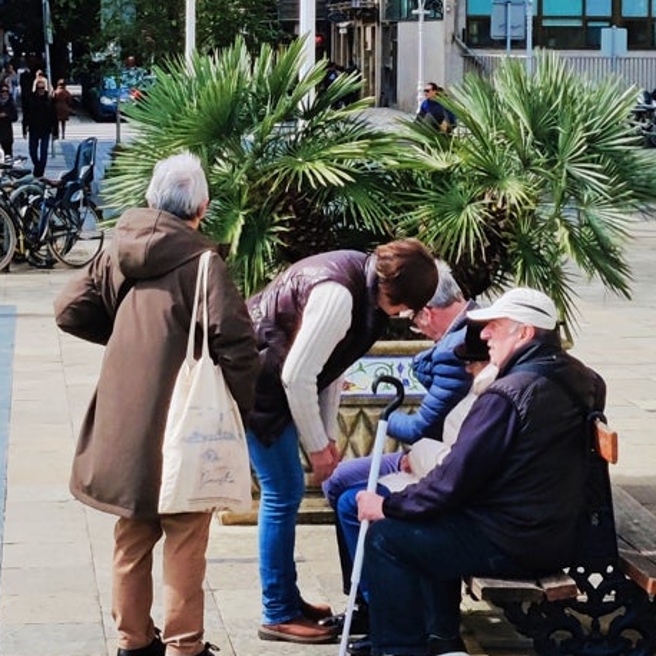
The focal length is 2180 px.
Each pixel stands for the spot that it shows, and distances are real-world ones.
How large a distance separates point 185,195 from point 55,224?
1469cm

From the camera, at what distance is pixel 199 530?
266 inches

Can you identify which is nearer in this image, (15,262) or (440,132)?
(440,132)

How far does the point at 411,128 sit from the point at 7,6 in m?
69.8

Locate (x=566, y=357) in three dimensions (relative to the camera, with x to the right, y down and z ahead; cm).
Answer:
(73, 9, 670)

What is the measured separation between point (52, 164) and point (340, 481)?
3209cm

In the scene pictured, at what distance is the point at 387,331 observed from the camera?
9.75 m

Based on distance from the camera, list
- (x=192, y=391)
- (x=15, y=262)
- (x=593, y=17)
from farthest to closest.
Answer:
(x=593, y=17), (x=15, y=262), (x=192, y=391)

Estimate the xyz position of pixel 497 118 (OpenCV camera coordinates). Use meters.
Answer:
(0.74, -0.92, 9.48)

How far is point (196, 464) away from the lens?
21.4ft

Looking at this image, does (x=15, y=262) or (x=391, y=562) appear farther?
(x=15, y=262)

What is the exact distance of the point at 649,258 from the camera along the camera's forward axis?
22652 mm

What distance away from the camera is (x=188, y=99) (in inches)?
369

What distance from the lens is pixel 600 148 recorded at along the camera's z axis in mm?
9434

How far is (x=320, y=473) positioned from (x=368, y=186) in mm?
2492

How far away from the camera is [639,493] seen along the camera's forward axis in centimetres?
993

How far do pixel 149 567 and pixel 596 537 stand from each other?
4.58 ft

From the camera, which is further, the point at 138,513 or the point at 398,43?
the point at 398,43

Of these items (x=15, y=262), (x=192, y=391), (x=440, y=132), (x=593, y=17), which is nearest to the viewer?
(x=192, y=391)

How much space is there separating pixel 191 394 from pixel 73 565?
2135 millimetres

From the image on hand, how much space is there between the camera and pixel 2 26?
259 ft

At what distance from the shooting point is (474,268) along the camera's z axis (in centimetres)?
932

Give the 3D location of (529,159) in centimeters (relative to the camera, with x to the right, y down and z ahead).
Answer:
(87, -73, 938)
